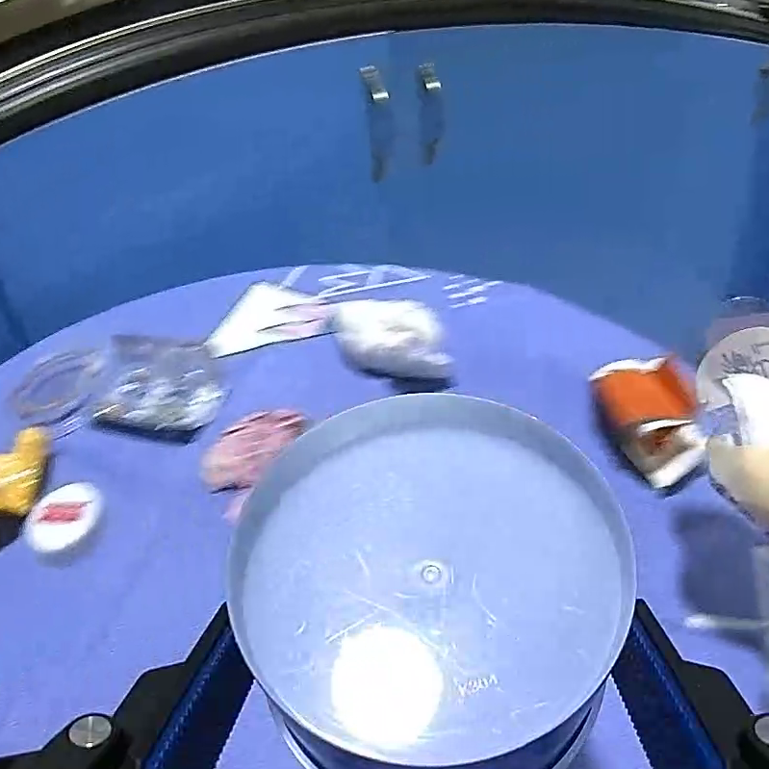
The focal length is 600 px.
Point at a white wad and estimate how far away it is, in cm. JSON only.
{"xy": [387, 337], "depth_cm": 28.8}
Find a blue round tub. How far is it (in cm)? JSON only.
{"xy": [430, 592], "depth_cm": 9.7}
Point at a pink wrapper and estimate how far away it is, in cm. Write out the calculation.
Pixel: (247, 452)
Endpoints: (209, 489), (284, 409)
Apparent size = sqrt((284 - 209)^2 + (489 - 409)^2) = 110 px
Real size: about 4.8 cm
Depth = focal length * real size / apparent size = 600 * 4.8 / 110 = 26.2 cm
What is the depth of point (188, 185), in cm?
40.1
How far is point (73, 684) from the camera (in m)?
0.19
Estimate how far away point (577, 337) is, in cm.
32.4
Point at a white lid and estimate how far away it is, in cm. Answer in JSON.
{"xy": [62, 515], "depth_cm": 22.9}
